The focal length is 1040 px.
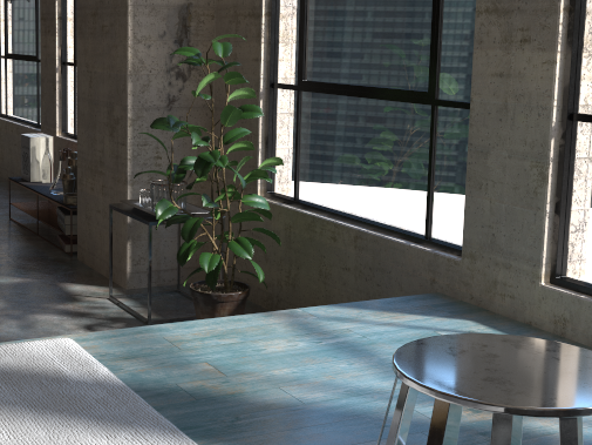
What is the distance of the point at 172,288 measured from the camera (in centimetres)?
634

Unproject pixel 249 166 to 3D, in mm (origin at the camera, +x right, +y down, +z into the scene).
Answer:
(-273, -326, 6024)

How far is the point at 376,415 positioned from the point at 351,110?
2398 millimetres

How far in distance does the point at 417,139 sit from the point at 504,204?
695 mm

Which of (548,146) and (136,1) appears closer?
(548,146)

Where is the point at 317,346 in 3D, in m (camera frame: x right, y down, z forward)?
(0.07, 0.44, 3.73)

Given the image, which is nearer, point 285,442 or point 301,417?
point 285,442

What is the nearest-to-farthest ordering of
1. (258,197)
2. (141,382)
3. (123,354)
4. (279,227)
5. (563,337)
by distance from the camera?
(141,382)
(123,354)
(563,337)
(258,197)
(279,227)

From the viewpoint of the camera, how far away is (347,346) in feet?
12.3

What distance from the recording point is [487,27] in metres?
4.23

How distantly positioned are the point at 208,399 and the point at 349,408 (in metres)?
0.43

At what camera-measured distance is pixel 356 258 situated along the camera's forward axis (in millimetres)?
5134

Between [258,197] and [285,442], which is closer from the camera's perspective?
[285,442]

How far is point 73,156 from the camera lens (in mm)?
7425

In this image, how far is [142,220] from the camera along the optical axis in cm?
552

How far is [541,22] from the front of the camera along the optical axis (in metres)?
3.98

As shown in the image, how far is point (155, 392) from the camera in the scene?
10.5ft

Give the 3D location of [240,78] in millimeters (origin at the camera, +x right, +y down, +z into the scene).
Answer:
(-268, -700, 5034)

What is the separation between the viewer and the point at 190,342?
372cm

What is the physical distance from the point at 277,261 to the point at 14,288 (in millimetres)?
1655

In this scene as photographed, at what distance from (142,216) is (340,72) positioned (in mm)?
1309

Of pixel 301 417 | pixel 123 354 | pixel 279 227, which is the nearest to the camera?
pixel 301 417

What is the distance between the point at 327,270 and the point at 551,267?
1521 millimetres
